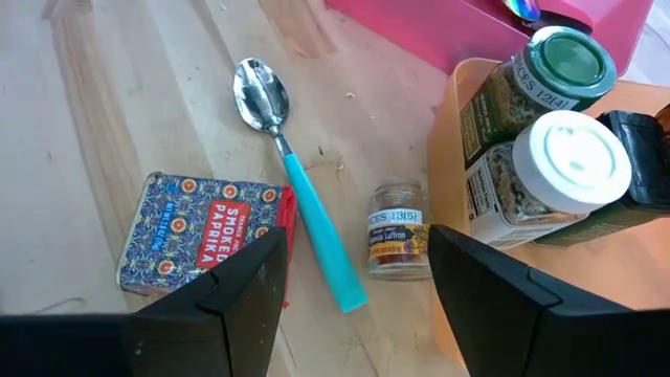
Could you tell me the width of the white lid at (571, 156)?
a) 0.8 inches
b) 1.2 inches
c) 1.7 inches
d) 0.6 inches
c
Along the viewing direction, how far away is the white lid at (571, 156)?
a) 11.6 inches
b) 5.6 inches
b
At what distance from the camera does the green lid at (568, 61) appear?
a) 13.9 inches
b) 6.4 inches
b
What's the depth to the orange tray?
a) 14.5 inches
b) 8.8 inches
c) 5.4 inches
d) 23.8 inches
b
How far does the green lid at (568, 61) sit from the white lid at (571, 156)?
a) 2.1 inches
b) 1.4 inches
a
